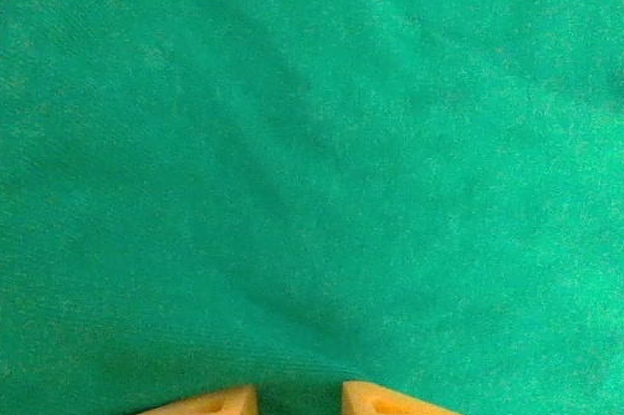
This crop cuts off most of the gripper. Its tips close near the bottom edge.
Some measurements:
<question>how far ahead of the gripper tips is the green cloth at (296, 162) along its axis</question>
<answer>2.1 centimetres</answer>
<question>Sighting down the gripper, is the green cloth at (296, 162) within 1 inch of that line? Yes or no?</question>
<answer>no</answer>
